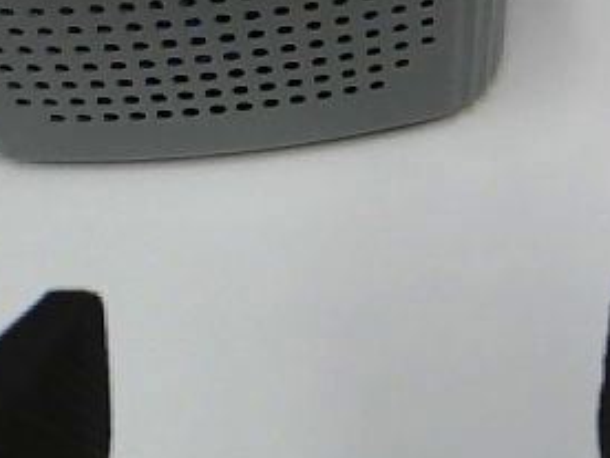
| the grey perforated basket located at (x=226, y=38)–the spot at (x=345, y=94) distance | 56 millimeters |
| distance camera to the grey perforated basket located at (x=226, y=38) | 381 millimeters |
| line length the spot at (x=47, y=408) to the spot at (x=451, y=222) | 329 millimeters |
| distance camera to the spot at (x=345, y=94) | 412 millimeters |
